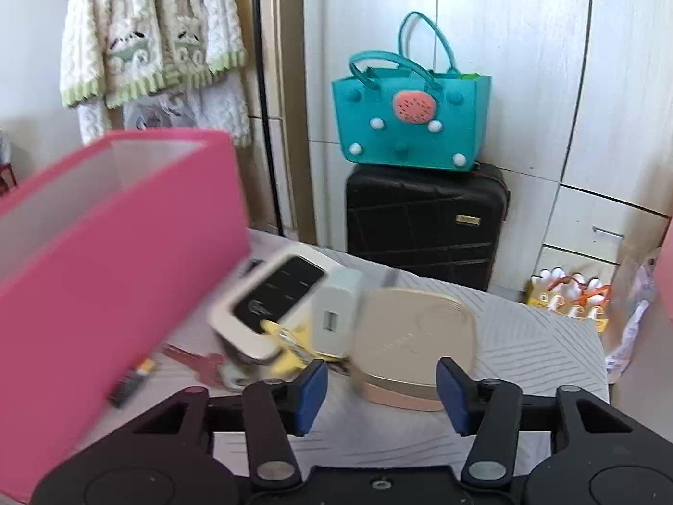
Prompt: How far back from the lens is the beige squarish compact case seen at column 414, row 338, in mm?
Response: About 206 mm from the camera.

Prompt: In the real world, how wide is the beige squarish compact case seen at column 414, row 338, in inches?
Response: 2.8 in, roughly.

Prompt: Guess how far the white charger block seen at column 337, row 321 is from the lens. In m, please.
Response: Its depth is about 0.201 m.

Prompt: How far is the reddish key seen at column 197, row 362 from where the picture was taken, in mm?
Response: Looks like 213 mm.

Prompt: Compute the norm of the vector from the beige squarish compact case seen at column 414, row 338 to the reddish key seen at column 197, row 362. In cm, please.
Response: approx 14.3 cm

